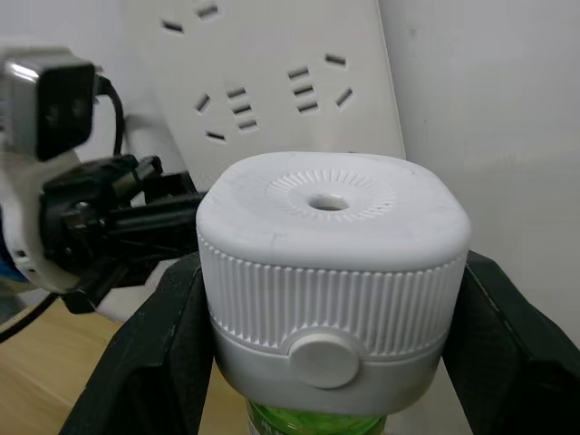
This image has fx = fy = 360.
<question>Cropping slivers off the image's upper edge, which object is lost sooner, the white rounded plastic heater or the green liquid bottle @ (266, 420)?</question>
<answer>the white rounded plastic heater</answer>
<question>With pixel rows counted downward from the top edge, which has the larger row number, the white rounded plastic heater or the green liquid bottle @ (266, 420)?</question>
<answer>the green liquid bottle</answer>
